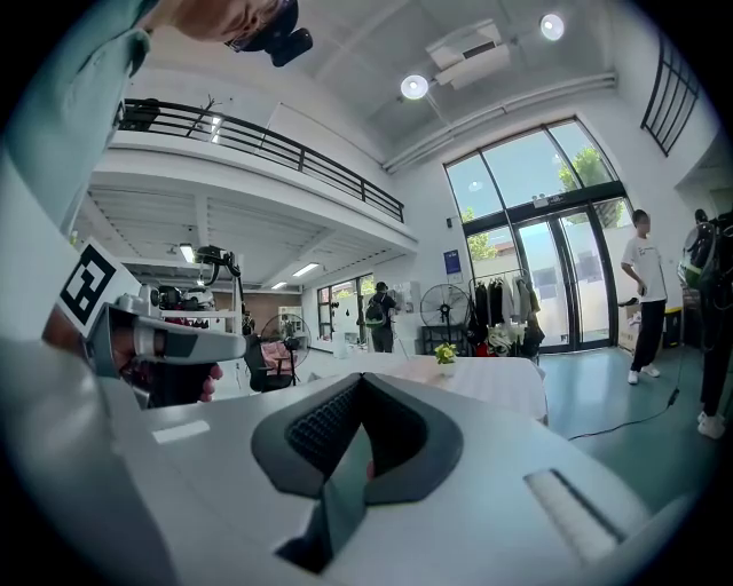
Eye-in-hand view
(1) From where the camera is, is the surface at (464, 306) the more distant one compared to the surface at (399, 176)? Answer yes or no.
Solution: No
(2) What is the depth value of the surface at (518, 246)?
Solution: 2.48 meters
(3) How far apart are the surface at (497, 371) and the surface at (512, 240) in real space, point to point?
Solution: 3.07 meters
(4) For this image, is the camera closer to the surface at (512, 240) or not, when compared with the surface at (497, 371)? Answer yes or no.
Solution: No
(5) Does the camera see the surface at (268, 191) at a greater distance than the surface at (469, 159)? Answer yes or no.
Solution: No
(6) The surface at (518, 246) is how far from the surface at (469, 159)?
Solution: 2.29 meters
